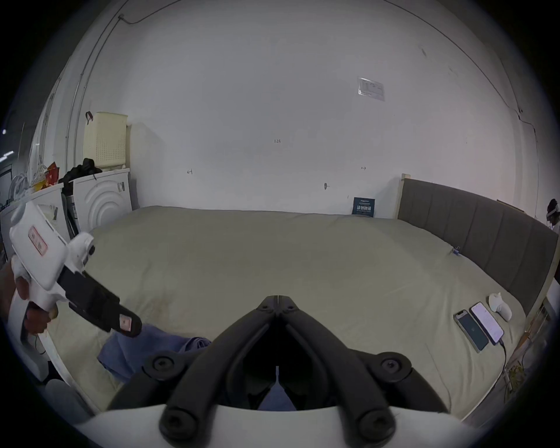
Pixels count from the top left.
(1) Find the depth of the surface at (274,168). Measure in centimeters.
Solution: Estimated at 105.4 cm.
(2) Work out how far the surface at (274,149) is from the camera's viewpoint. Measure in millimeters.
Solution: 1016 mm from the camera.
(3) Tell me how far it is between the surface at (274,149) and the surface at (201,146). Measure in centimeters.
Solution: Just about 51.8 cm.
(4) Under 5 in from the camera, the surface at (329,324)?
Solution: Nope.
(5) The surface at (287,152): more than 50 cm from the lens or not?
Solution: Yep.
